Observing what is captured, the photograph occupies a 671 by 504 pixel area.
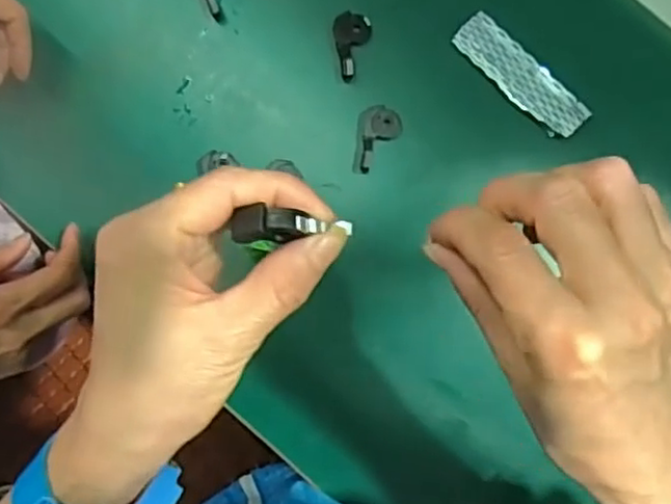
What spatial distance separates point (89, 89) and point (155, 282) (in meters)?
0.322

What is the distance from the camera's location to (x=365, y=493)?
1.651 ft

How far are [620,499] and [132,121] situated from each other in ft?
1.256

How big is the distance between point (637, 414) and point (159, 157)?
1.187ft

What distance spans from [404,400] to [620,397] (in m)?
0.286

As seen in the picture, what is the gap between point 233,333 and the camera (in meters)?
0.226

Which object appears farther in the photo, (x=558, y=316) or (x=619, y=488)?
(x=619, y=488)

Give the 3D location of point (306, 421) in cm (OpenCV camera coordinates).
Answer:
(-2.1, 11.9, 50.2)

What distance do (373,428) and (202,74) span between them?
10.94 inches

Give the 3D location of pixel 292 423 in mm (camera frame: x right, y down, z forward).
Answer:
(-31, 120, 502)

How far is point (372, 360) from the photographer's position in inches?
19.49

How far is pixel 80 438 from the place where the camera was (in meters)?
0.230

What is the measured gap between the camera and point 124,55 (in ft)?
1.607

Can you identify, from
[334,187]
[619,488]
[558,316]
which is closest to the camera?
[558,316]

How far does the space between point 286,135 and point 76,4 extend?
6.98 inches

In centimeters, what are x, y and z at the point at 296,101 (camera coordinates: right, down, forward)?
(-2.8, -10.6, 48.8)

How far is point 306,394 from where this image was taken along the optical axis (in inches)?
19.69

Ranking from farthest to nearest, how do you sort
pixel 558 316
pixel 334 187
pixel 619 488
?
pixel 334 187
pixel 619 488
pixel 558 316

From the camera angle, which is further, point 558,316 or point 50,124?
point 50,124

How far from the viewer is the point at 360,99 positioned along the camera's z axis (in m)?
0.483

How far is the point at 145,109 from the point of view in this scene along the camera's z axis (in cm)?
48.9

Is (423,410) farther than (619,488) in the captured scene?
Yes

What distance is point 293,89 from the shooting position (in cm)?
48.9
